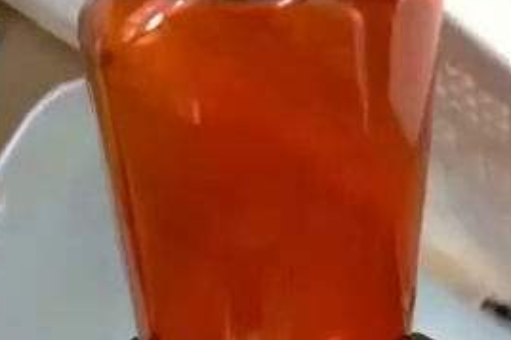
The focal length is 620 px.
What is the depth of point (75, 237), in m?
0.230
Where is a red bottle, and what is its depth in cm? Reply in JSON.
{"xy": [266, 186], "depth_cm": 7.8}
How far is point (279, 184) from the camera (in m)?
0.078
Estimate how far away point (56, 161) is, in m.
0.226
